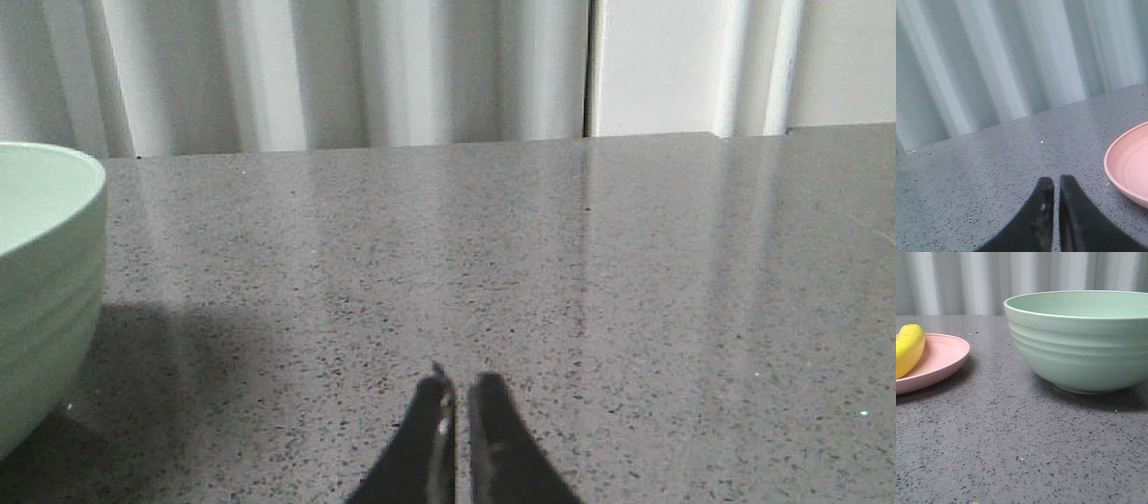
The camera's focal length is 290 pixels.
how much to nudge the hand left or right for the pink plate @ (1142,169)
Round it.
right by 0.10 metres
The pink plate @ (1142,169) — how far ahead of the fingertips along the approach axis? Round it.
roughly 0.19 metres
